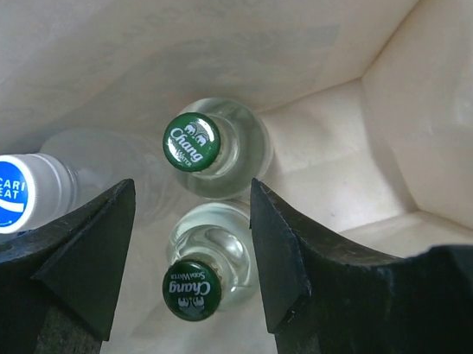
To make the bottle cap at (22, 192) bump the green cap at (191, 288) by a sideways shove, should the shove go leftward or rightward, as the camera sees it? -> rightward
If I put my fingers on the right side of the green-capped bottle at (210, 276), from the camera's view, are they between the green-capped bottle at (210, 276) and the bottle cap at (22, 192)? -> no
